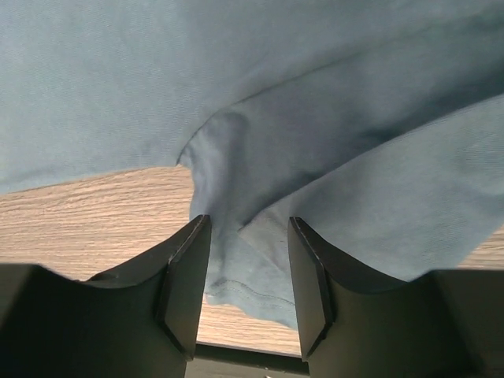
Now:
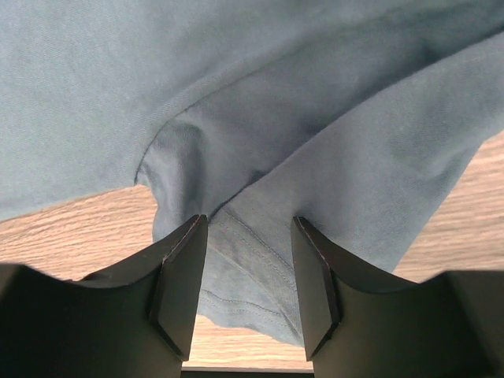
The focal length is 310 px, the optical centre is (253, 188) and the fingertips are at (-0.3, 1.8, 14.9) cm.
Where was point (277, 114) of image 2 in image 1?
[341, 114]
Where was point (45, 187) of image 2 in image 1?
[86, 158]
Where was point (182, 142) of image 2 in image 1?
[233, 131]
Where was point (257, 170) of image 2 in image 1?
[308, 171]
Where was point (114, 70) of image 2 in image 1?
[168, 43]
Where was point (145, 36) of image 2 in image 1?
[204, 10]
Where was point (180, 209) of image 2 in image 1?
[219, 198]
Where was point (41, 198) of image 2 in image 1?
[82, 168]
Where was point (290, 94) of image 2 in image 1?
[358, 93]
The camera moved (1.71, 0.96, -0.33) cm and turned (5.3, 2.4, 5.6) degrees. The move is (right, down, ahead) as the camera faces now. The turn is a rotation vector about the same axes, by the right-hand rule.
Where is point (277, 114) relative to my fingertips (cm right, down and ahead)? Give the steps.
In image 1: (341, 114)
Lens distortion: small
Without the rotation = (341, 114) rotated by (-5.3, -2.4, -5.6) degrees = (320, 137)
Parallax in x = 320 − 277 = 43 px
Pixels from centre = 320 − 253 = 67 px
Depth = (focal length × move right − pixels from centre × move ahead) / parallax = (310 × 1.71 − 67 × (-0.33)) / 43 = (530.1 − (-22.11)) / 43 = 552.21 / 43 = 12.8 cm
Right of the camera = (x − centre x) × depth / focal length = (277 − 253) × 12.8 / 310 = 1.0 cm
Down from the camera = (y − centre y) × depth / focal length = (114 − 188) × 12.8 / 310 = -3.1 cm
From the fingertips = (right, down, depth) − fingertips = (1.0, -3.1, 12.8) − (-0.3, 1.8, 14.9) = (1.3, -4.9, -2.1) cm
Between the fingers? no
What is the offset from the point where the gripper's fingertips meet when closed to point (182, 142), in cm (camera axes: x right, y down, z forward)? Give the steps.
In image 1: (233, 131)
Lens distortion: small
Without the rotation = (233, 131) rotated by (-5.3, -2.4, -5.6) degrees = (216, 163)
Parallax in x = 216 − 182 = 34 px
Pixels from centre = 216 − 253 = -37 px
Depth = (focal length × move right − pixels from centre × move ahead) / parallax = (310 × 1.71 − (-37) × (-0.33)) / 34 = (530.1 − 12.21) / 34 = 517.89 / 34 = 15.2 cm
Right of the camera = (x − centre x) × depth / focal length = (182 − 253) × 15.2 / 310 = -3.5 cm
Down from the camera = (y − centre y) × depth / focal length = (142 − 188) × 15.2 / 310 = -2.3 cm
From the fingertips = (right, down, depth) − fingertips = (-3.5, -2.3, 15.2) − (-0.3, 1.8, 14.9) = (-3.2, -4.1, 0.3) cm
Between the fingers? no
